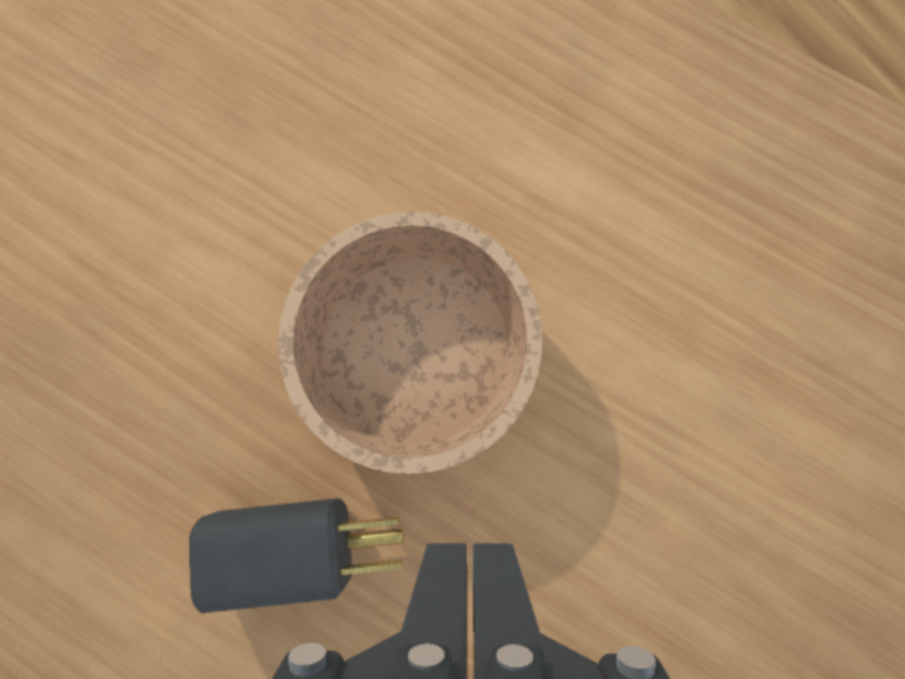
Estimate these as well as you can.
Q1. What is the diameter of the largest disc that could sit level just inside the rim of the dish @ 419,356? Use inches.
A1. around 2.8 inches

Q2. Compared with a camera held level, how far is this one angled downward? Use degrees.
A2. around 83 degrees

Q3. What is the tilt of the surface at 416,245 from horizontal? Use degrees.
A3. around 81 degrees

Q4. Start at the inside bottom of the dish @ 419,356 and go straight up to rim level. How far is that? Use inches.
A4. around 1.1 inches

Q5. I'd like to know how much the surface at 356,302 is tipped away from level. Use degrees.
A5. around 0 degrees

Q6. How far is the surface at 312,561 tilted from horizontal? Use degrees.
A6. around 0 degrees

